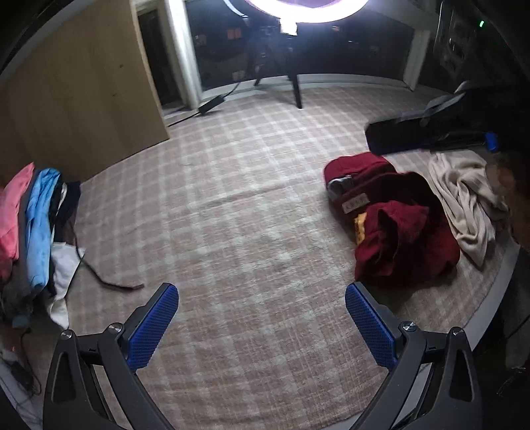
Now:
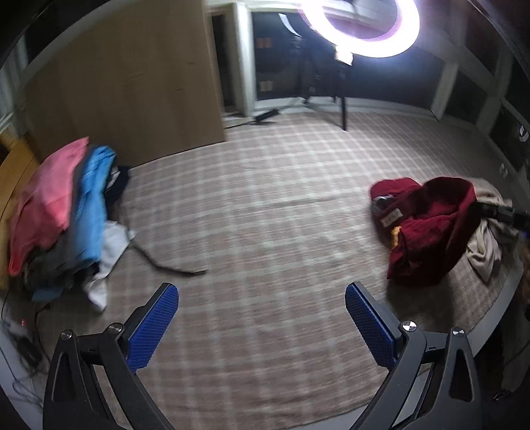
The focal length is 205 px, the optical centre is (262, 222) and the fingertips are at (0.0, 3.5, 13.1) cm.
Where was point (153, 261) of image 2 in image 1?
[100, 277]
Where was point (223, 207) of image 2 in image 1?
[160, 212]
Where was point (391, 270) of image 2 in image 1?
[360, 269]
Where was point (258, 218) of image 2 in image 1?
[194, 220]
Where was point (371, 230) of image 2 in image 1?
[328, 220]
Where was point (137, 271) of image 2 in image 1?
[89, 289]
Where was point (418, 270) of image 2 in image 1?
[397, 266]
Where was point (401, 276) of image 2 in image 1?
[378, 275]
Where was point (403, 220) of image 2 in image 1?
[369, 205]
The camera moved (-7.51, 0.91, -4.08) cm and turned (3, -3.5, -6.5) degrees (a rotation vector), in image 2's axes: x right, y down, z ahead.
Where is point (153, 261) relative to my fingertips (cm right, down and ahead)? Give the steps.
Match in image 1: (100, 277)
Lens distortion: too large to triangulate
Estimated depth ≈ 29.0 cm
Right of the camera ≈ -17.5 cm
Down from the camera ≈ 6.3 cm
Offset = (right, down, depth) − fingertips = (-17.5, 6.3, 29.0) − (0.0, 3.5, 13.1) = (-17.5, 2.8, 15.9) cm
Is that point where the fingertips would close? no
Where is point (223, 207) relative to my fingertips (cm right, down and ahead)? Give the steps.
Match in image 1: (160, 212)
Lens distortion: too large to triangulate
Estimated depth ≈ 34.4 cm
Right of the camera ≈ -6.7 cm
Down from the camera ≈ -2.5 cm
Offset = (right, down, depth) − fingertips = (-6.7, -2.5, 34.4) − (0.0, 3.5, 13.1) = (-6.7, -6.0, 21.3) cm
Is that point where the fingertips would close? no
